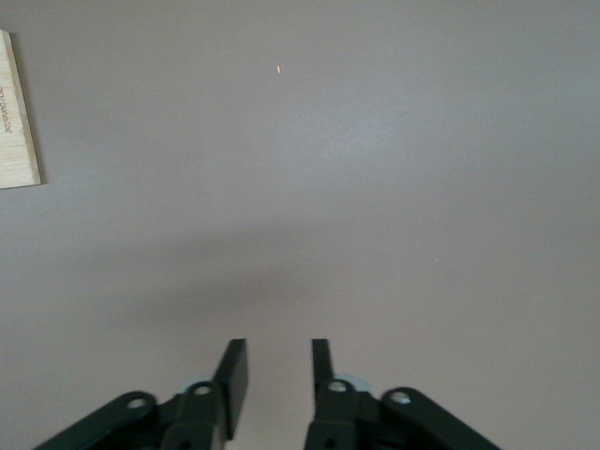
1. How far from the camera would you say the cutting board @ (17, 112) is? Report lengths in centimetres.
56.1
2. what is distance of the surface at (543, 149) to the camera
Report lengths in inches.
23.2
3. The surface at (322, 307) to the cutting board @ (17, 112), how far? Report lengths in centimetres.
57.8
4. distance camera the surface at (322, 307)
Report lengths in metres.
0.625
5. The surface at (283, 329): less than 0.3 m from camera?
No
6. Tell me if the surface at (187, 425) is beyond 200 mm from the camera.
No
